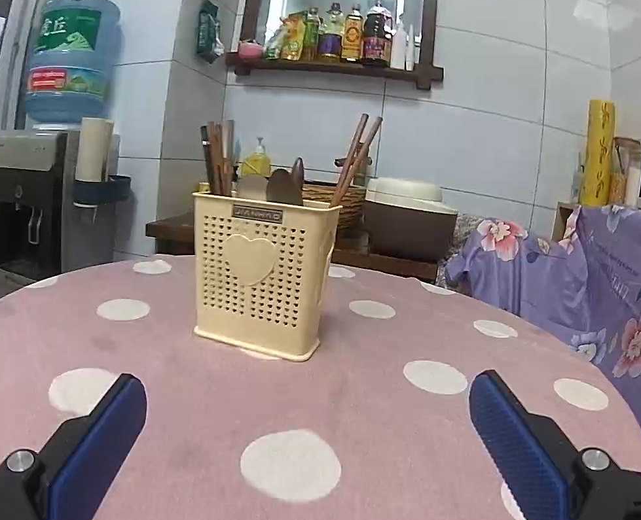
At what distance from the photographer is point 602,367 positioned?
757mm

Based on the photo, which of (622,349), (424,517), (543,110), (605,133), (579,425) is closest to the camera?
(424,517)

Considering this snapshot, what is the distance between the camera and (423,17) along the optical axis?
1217 mm

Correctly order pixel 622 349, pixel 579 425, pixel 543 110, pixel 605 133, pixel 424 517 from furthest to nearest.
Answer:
pixel 543 110 > pixel 605 133 > pixel 622 349 > pixel 579 425 > pixel 424 517

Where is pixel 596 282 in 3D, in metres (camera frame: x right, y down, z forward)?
(0.757, 0.060, 0.915)

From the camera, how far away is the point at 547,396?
0.36 meters

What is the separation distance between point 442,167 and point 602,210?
1.920 feet

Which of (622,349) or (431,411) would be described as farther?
(622,349)

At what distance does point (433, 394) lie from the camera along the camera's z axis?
35.8 cm

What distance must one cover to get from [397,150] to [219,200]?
1101mm

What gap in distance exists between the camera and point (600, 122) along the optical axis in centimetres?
101.2

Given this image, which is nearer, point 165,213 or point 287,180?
point 287,180

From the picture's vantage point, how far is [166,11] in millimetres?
991

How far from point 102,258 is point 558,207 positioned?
1583 mm

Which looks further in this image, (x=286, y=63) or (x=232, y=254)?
(x=286, y=63)

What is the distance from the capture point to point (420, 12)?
1.25m

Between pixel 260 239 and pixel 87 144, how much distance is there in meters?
0.78

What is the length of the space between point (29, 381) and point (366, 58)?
127.9 cm

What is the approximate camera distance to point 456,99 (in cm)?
129.4

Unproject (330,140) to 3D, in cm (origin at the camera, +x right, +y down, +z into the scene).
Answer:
(3.7, -42.7, 140.0)

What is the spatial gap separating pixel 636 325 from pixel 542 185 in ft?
2.50

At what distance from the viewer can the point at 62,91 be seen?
864mm

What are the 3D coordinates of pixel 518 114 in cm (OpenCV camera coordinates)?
(71.8, -52.6, 126.3)
